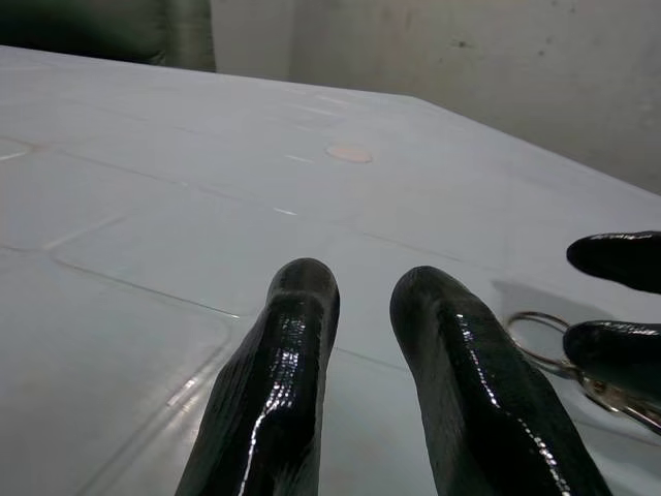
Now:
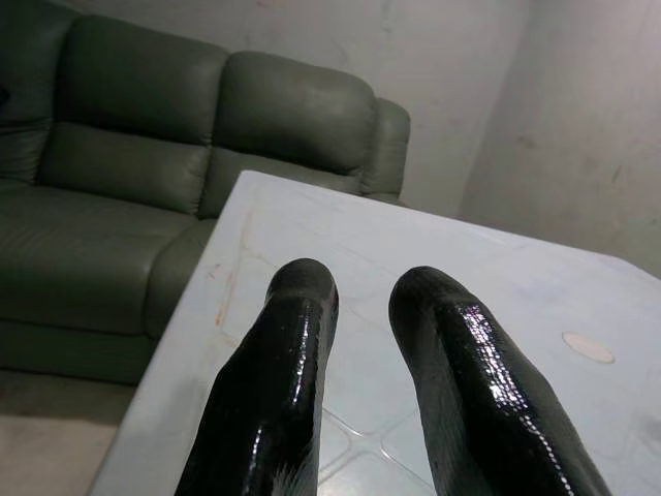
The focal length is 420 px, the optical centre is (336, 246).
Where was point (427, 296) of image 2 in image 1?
on the gripper
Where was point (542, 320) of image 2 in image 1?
[310, 140]
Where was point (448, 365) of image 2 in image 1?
on the gripper
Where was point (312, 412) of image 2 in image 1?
on the gripper
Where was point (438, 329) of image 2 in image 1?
on the gripper
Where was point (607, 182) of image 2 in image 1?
[403, 29]
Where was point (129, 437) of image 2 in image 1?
out of view
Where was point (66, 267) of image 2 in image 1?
out of view
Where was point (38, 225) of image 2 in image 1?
out of view
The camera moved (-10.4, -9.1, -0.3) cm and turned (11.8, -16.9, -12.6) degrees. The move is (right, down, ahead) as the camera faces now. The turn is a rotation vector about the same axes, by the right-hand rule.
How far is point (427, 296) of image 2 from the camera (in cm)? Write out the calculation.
In image 1: it moves with the camera, so can't triangulate
Estimated depth ≈ 8.5 cm
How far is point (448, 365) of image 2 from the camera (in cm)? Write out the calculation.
In image 1: it moves with the camera, so can't triangulate
Estimated depth ≈ 6.8 cm
